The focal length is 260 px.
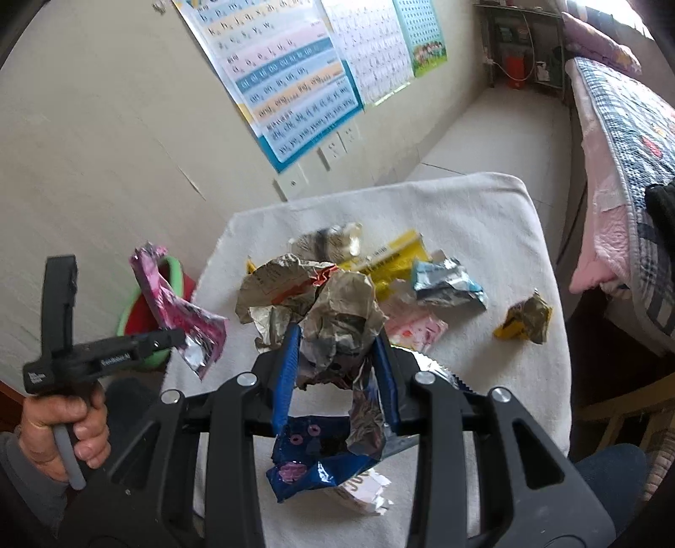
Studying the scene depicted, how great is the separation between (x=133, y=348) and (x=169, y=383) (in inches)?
8.97

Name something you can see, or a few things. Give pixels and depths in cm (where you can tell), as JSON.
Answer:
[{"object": "blue wrapper", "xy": [312, 464]}, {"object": "crumpled paper wad", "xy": [338, 312], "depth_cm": 11.3}]

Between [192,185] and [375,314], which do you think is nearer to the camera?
[375,314]

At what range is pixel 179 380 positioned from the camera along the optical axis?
0.314 meters

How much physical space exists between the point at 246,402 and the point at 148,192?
1.844 feet

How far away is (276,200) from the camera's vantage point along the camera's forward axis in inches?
27.38

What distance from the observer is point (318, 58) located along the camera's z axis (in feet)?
1.839

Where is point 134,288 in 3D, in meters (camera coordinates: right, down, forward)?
(-0.484, 0.060, 0.487)

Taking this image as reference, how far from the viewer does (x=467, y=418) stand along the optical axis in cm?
6.1

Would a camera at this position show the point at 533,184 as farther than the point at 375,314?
Yes

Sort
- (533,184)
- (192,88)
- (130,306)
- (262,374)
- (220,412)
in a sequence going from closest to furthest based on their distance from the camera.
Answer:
(220,412)
(262,374)
(192,88)
(130,306)
(533,184)

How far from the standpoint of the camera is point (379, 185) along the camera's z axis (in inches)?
38.67

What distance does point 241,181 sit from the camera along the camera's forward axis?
59.8 cm

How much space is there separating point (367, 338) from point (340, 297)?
2.2 cm

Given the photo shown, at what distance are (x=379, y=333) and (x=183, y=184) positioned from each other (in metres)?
0.568

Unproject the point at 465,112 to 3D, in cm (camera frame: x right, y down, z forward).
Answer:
(80.3, -94.0, 125.9)

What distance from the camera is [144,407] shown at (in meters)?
0.274

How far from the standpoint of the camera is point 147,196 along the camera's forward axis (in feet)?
1.442
